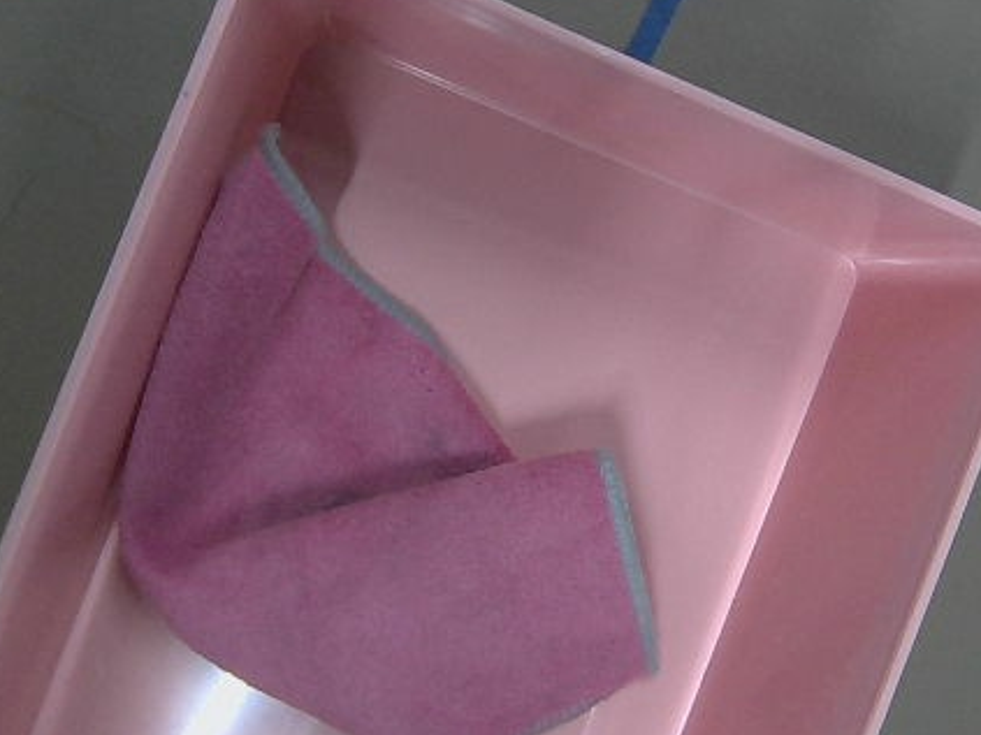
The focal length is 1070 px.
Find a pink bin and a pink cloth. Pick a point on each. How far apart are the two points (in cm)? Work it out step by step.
Pink bin: at (662, 277), depth ~ 39.6 cm
Pink cloth: at (337, 529), depth ~ 35.6 cm
Offset in the image plane ~ 14.1 cm
Depth offset = 39.6 - 35.6 = 4.0 cm
Distance = sqrt(offset in the image plane**2 + depth offset**2) = sqrt(14.1**2 + 4.0**2) = 14.7 cm
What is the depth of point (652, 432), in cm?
39.8
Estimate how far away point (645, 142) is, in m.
0.357
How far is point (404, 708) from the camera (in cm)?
36.5
